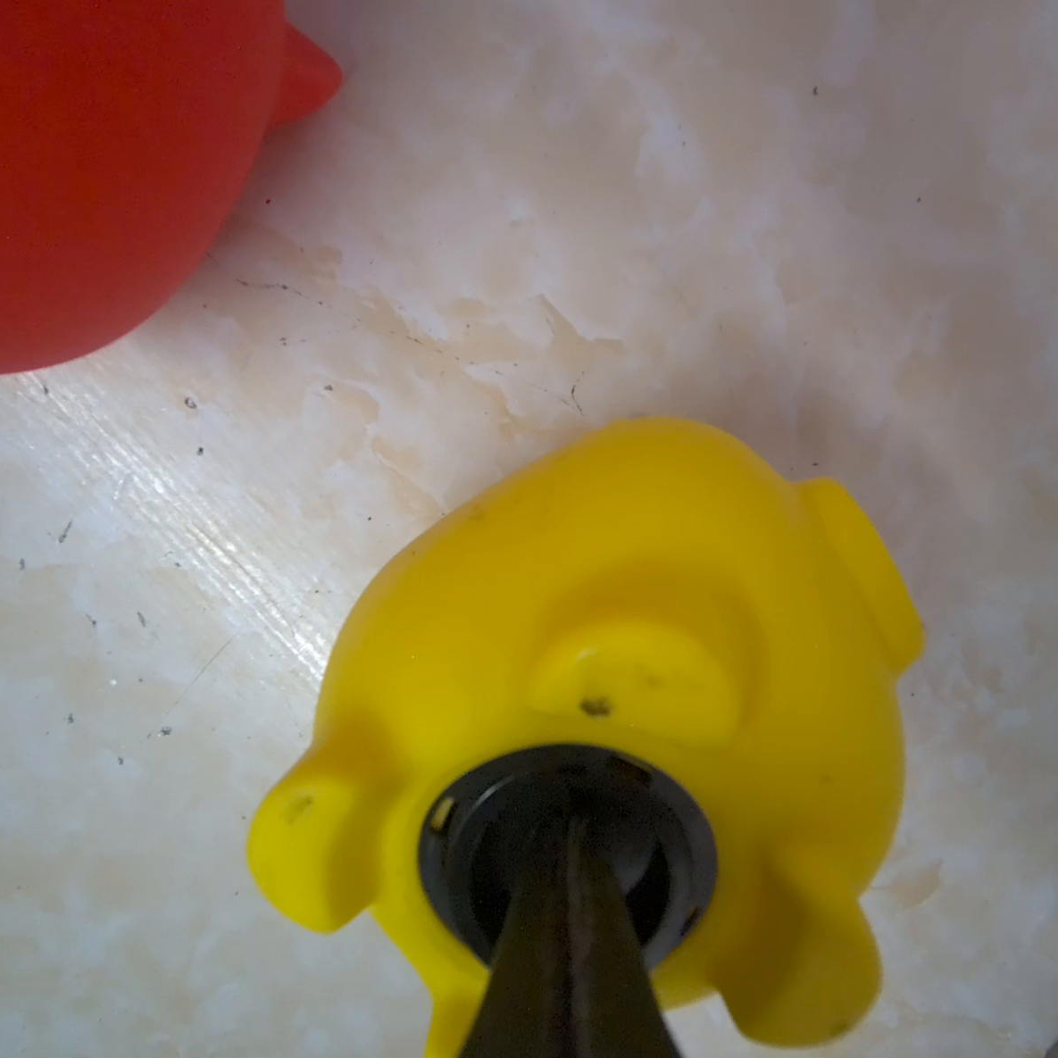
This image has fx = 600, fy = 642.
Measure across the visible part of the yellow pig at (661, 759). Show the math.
Physical size ≈ 9.6 cm
Opposite edges: (316, 715), (903, 790)
Apparent size = √((903 - 316)² + (790 - 715)²) = 592 px
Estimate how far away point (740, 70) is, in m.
0.16
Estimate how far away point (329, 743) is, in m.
0.09
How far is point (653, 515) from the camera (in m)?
0.09
